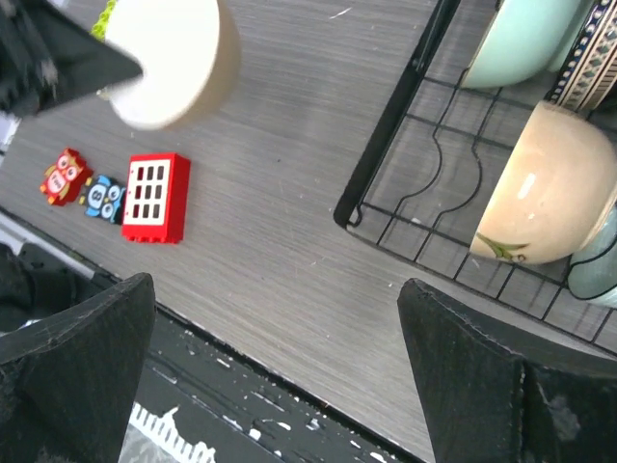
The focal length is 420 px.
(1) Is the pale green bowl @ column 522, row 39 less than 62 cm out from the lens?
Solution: Yes
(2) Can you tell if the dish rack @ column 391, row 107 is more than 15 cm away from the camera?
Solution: Yes
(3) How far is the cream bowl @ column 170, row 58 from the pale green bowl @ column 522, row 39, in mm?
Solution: 250 mm
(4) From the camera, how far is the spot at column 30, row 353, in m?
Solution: 0.076 m
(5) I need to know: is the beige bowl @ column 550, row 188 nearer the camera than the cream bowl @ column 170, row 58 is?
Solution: Yes
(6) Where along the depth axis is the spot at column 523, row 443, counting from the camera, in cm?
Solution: 7.6 cm
